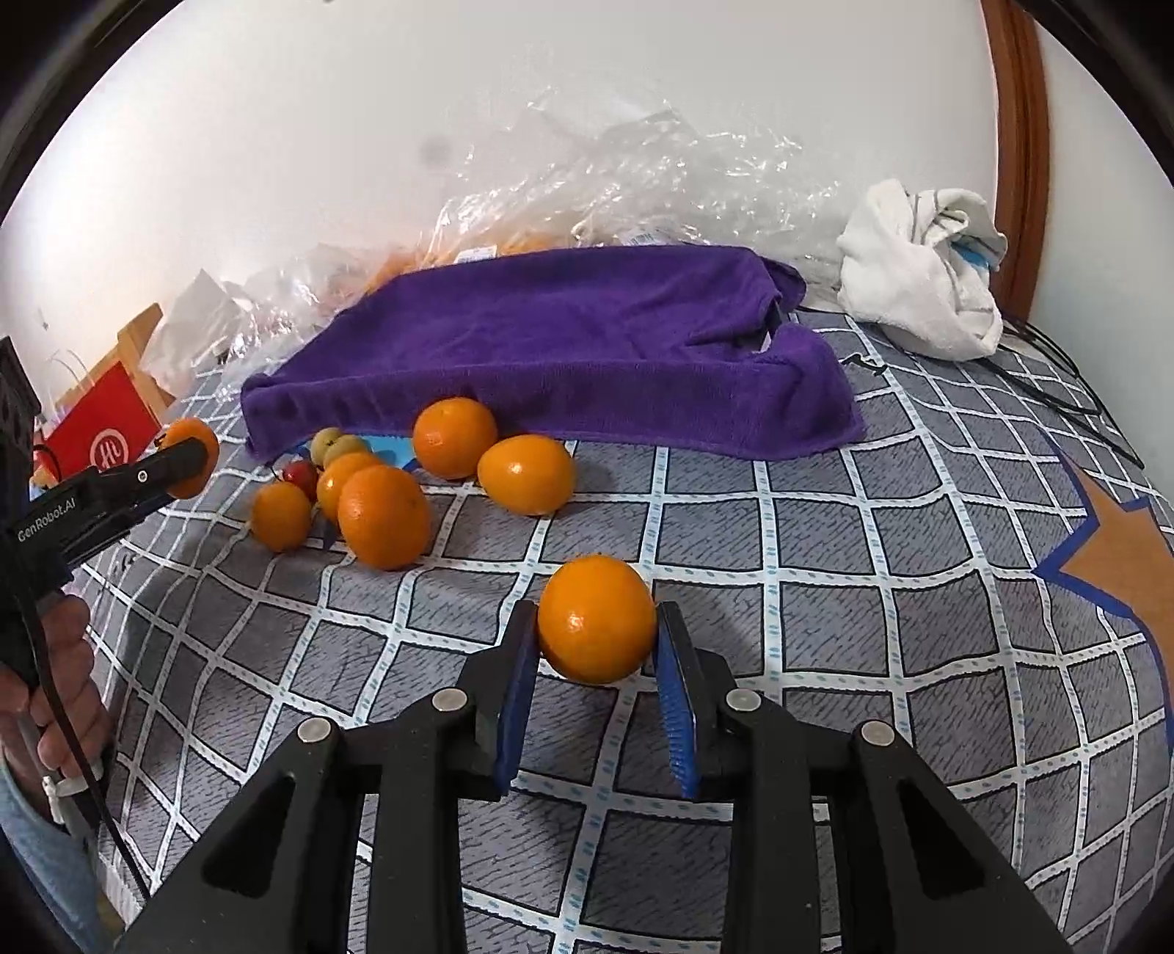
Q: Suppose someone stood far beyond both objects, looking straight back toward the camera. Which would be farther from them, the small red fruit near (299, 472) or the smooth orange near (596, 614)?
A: The smooth orange.
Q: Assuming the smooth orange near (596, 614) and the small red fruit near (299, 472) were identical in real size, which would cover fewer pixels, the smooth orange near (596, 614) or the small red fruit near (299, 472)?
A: The small red fruit.
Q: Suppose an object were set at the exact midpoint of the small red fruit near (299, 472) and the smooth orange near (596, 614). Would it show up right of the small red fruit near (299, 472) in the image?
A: Yes.
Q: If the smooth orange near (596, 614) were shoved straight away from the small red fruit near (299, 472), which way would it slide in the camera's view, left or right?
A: Right.
